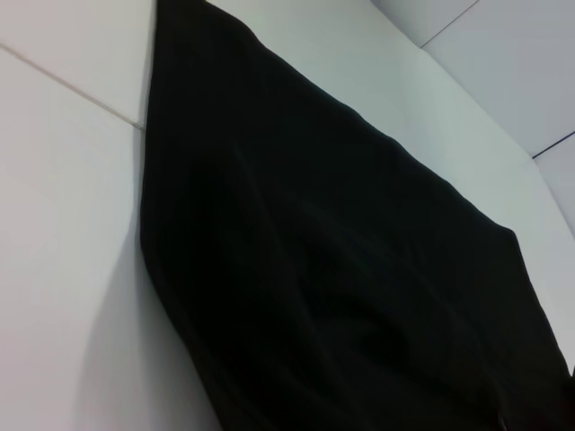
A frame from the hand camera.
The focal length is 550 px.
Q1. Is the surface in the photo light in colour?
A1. Yes, it's whitish.

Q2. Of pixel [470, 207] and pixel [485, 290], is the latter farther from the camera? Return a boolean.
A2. False

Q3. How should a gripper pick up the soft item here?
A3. Pinch a raised fold or a loose edge of the fabric and lift it slowly.

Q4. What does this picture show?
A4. A piece of dark fabric lies on a smooth white surface marked with a few thin lines.

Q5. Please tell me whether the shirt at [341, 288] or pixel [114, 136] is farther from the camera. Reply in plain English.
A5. For the shirt at [341, 288] versus pixel [114, 136], the deeper object is the shirt at [341, 288].

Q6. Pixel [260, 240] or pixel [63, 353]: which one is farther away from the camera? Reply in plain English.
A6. Comparing pixel [260, 240] with pixel [63, 353], the object at greater depth is pixel [260, 240].

